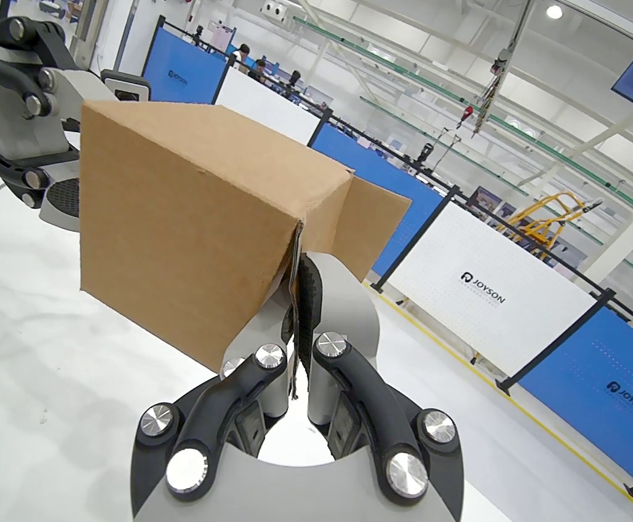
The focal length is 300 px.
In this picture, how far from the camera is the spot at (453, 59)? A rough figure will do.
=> around 4.7 m
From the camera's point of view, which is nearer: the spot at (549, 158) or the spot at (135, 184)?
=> the spot at (135, 184)
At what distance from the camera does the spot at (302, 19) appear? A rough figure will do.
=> around 5.1 m
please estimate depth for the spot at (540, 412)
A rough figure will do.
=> around 2.4 m
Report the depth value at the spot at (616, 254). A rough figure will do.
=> around 2.4 m
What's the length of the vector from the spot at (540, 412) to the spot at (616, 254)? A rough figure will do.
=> around 1.5 m
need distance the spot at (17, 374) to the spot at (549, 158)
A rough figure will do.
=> around 6.4 m
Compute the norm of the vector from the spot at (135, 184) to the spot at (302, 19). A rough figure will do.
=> around 6.4 m
